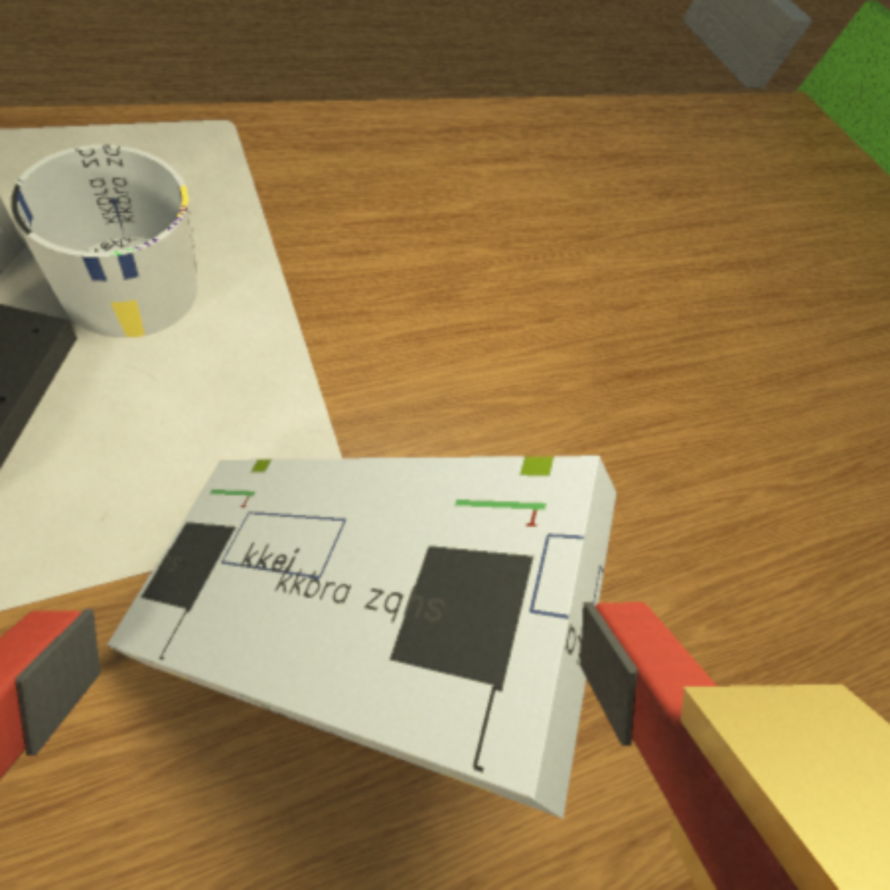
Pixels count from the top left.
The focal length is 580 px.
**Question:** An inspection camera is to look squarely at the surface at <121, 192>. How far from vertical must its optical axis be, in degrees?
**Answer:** approximately 88 degrees

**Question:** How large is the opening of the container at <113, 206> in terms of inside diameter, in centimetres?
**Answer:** approximately 9.8 cm

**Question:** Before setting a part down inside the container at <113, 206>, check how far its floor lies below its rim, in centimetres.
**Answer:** approximately 7.8 cm

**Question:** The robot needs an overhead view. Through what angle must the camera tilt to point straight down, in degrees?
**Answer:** approximately 31 degrees

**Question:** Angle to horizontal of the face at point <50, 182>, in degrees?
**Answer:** approximately 89 degrees

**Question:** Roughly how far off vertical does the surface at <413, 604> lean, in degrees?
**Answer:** approximately 48 degrees

